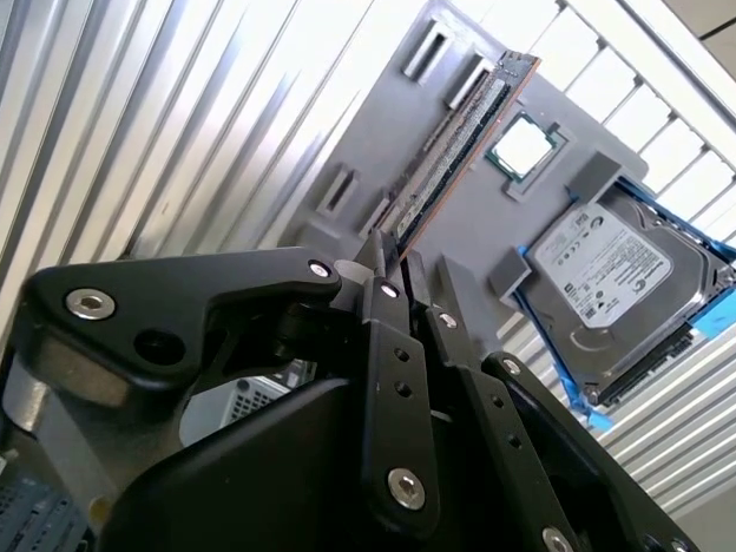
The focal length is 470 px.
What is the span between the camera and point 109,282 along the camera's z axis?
72 millimetres

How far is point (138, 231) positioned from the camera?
0.373 metres

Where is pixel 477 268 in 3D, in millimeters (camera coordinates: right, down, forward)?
(90, -6, 386)

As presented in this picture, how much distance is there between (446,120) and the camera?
32.5 cm

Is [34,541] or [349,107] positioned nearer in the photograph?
[349,107]

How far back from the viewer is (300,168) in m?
0.348

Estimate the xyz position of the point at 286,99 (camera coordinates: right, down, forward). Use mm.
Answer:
(-57, -123, 324)

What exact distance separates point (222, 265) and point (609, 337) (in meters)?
0.248

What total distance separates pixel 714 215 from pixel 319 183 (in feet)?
1.044

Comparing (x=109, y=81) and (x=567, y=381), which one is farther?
(x=109, y=81)

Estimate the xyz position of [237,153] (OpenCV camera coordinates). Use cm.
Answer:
(-9.6, -9.0, 34.3)

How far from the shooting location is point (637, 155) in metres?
0.342

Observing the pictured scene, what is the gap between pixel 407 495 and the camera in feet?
0.202

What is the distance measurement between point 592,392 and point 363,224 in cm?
19.6

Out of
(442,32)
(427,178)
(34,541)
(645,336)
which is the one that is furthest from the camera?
(34,541)

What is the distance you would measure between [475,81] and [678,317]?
18.4 cm

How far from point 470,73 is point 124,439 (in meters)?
0.294

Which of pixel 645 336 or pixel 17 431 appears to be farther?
pixel 645 336

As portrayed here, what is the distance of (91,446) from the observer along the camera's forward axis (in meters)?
0.061

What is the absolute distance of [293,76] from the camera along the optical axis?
12.45 inches

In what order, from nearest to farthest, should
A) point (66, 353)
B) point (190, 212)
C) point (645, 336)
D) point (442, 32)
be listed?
1. point (66, 353)
2. point (645, 336)
3. point (442, 32)
4. point (190, 212)

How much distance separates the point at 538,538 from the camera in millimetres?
63
